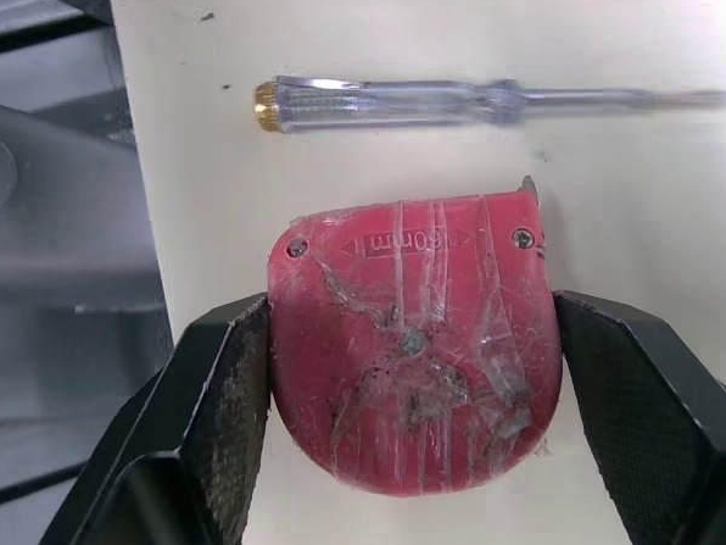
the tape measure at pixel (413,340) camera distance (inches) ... 3.4
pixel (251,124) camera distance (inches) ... 5.2
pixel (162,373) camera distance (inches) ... 2.6
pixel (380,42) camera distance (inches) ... 5.4
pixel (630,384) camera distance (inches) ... 2.8
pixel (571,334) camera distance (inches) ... 3.6
